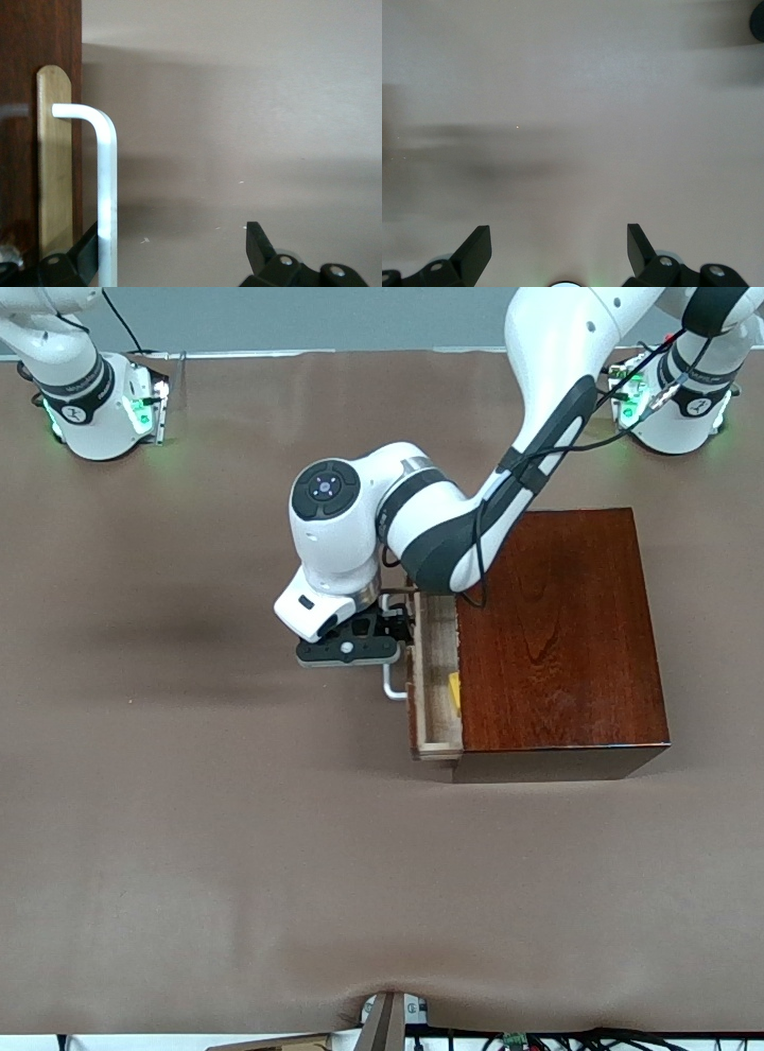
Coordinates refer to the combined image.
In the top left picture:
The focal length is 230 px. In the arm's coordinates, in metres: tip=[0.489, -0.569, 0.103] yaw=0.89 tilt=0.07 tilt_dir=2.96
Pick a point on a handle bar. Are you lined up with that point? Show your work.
Handle bar: pixel (108, 178)
Going straight down, the gripper lands at: (187, 195)
Offset right in the picture ≈ -0.034 m
Offset up in the picture ≈ 0.046 m
Picture right, in the arm's axes = (cos(yaw), sin(yaw)) = (cos(0.89), sin(0.89)) = (0.629, 0.777)
Picture up, in the arm's axes = (-sin(yaw), cos(yaw)) = (-0.777, 0.629)
Move = offset right × picture right + offset up × picture up = -0.034 × (0.629, 0.777) + 0.046 × (-0.777, 0.629) = (-0.057, 0.003) m
Goal = tip + move = (0.489, -0.569) + (-0.057, 0.003) = (0.432, -0.566) m
Length of the move = √((-0.057)² + 0.003²) = 0.057 m
Lined up (within 0.02 m)? 0.057 ≥ 0.02, so no
